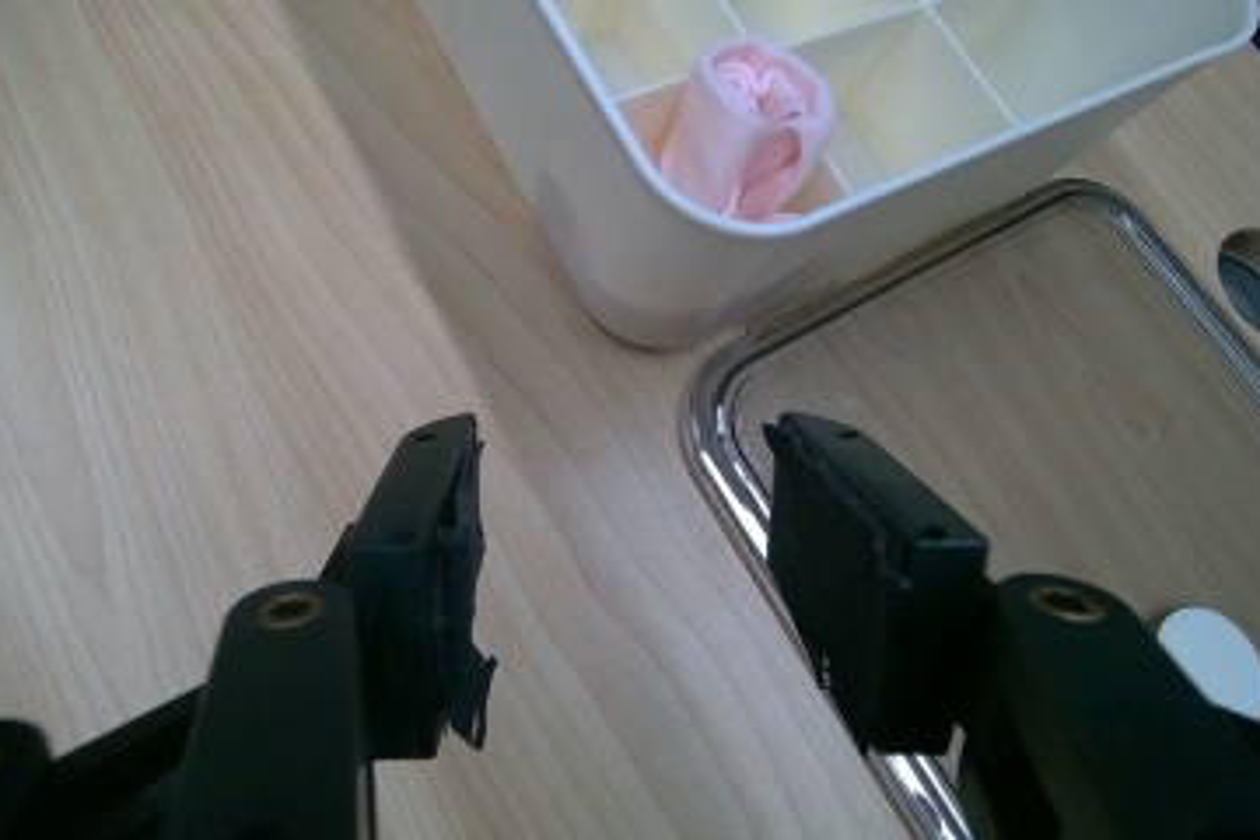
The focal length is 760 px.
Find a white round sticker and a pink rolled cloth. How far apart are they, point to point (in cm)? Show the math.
White round sticker: at (1212, 663), depth: about 22.2 cm
Pink rolled cloth: at (750, 120), depth: about 17.8 cm
Gap across the image: about 20.4 cm
Depth gap = 22.2 - 17.8 = 4.4 cm
Distance = sqrt(gap across the image^2 + depth gap^2) = sqrt(20.4^2 + 4.4^2) = 20.9 cm
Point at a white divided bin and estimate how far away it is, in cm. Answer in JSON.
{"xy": [645, 264], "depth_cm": 17.9}
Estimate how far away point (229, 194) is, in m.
0.220
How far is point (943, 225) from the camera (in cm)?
23.7
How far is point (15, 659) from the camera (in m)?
0.174
